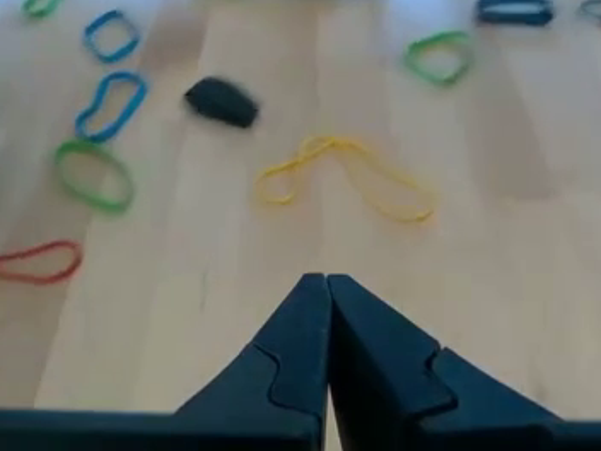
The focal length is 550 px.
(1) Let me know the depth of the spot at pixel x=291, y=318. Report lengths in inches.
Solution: 3.3 inches
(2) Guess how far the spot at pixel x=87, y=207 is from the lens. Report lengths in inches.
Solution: 13.1 inches
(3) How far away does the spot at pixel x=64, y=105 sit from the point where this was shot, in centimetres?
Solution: 39.2 centimetres
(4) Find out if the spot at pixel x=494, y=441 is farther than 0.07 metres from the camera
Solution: No
